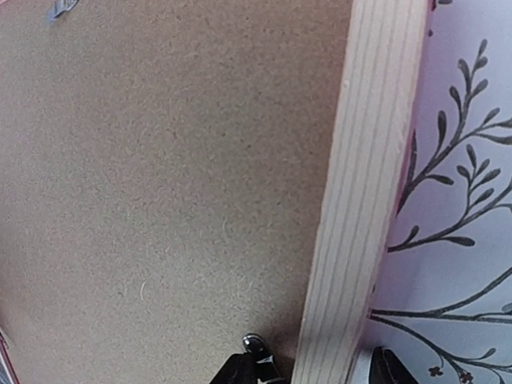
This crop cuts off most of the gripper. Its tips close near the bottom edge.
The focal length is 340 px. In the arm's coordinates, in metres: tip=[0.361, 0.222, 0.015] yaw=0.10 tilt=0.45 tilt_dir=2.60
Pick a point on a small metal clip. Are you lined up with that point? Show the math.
Small metal clip: at (68, 0)
Going straight down, the gripper lands at: (313, 364)
Error right in the image: about -0.111 m
Error up in the image: about 0.135 m
Image right, in the arm's axes = (cos(yaw), sin(yaw)) = (cos(0.10), sin(0.10)) = (0.995, 0.100)
Image up, in the arm's axes = (-sin(yaw), cos(yaw)) = (-0.100, 0.995)
Move = error right * image right + error up * image up = -0.111 * (0.995, 0.100) + 0.135 * (-0.100, 0.995) = (-0.124, 0.123) m
New position = tip + move = (0.361, 0.222) + (-0.124, 0.123) = (0.237, 0.345) m
Distance to move = sqrt((-0.124)^2 + 0.123^2) = 0.175 m
Lined up (within 0.02 m)? 0.175 >= 0.02, so no
